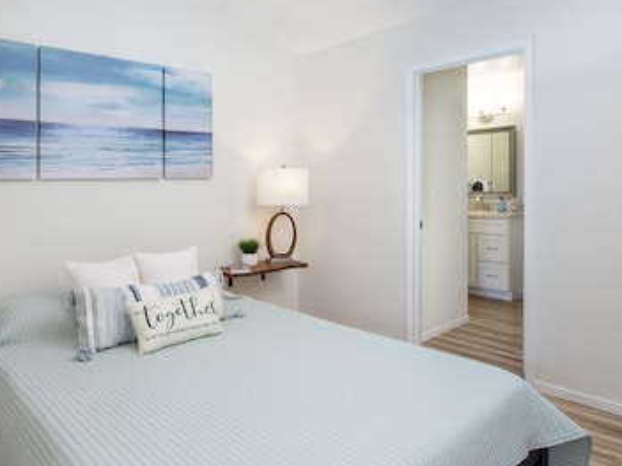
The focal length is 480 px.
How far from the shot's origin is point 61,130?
100 inches

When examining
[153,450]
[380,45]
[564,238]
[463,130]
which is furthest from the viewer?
[463,130]

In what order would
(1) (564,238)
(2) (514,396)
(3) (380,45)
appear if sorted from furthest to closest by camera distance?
(3) (380,45) > (1) (564,238) > (2) (514,396)

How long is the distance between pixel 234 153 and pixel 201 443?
2.48m

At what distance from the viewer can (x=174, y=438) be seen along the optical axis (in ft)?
4.58

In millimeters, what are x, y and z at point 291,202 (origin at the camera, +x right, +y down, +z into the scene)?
(-159, -223, 3450)

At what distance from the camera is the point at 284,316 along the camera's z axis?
2.64m

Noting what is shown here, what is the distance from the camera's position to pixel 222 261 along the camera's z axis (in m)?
3.53

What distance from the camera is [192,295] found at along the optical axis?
229 centimetres

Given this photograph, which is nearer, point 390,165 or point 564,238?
point 564,238

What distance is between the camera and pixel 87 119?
8.69ft

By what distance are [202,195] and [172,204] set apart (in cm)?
25

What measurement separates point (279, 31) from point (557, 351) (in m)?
2.86

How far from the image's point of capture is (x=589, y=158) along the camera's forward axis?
2759 mm

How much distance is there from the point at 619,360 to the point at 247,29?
3091 mm

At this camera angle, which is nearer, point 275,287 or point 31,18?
point 31,18

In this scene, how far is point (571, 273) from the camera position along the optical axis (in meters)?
2.89

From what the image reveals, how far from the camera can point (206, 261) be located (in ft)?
11.2

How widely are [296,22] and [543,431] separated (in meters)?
2.97

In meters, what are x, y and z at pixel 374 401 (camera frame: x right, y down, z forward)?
(0.19, 0.54, 1.69)

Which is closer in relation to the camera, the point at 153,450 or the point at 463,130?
the point at 153,450

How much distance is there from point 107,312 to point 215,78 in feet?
6.43

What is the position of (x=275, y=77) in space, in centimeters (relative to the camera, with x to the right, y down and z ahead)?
(-30, -127, 382)
